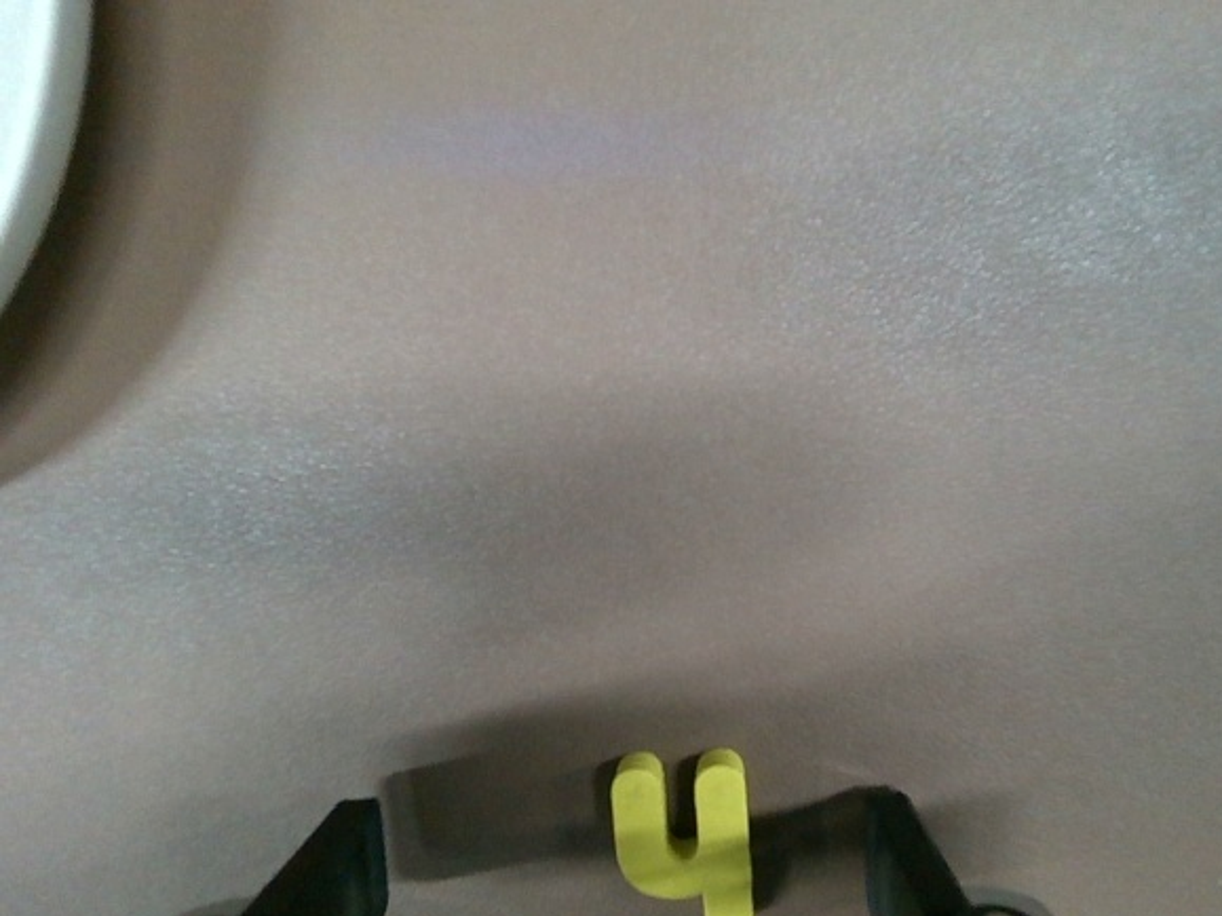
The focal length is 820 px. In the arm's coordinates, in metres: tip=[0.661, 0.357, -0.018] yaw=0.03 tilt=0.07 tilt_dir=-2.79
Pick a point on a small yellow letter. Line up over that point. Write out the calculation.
Small yellow letter: at (724, 855)
Where the gripper would land: (626, 807)
Error right in the image ≈ 0.020 m
Error up in the image ≈ 0.003 m
Image right, in the arm's axes = (cos(yaw), sin(yaw)) = (cos(0.03), sin(0.03)) = (1.000, 0.030)
Image up, in the arm's axes = (-sin(yaw), cos(yaw)) = (-0.030, 1.000)
Move = error right * image right + error up * image up = 0.020 * (1.000, 0.030) + 0.003 * (-0.030, 1.000) = (0.020, 0.004) m
Target = tip + move = (0.661, 0.357) + (0.020, 0.004) = (0.681, 0.361) m
Distance to move = sqrt(0.020^2 + 0.004^2) = 0.02040 m
Lined up to begin with (within 0.02 m)? 0.02040 >= 0.02, so no
